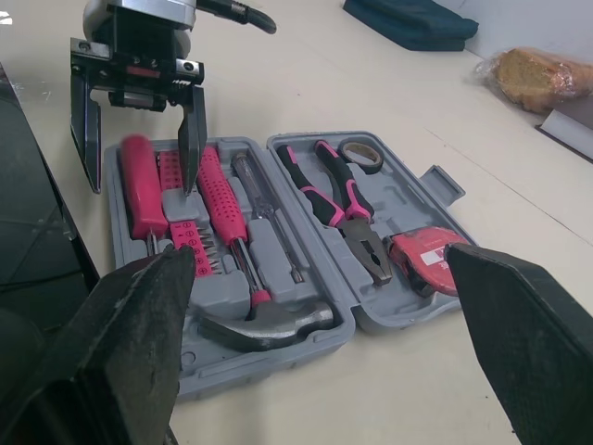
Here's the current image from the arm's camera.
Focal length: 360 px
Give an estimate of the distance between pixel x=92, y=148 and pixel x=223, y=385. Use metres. 0.159 m
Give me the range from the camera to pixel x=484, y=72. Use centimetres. 69.3 cm
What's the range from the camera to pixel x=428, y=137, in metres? 0.456 m
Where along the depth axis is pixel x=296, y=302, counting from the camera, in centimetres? 22.6 cm
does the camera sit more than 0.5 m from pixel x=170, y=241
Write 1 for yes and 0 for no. 0
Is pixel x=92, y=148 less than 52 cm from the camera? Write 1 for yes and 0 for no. 1
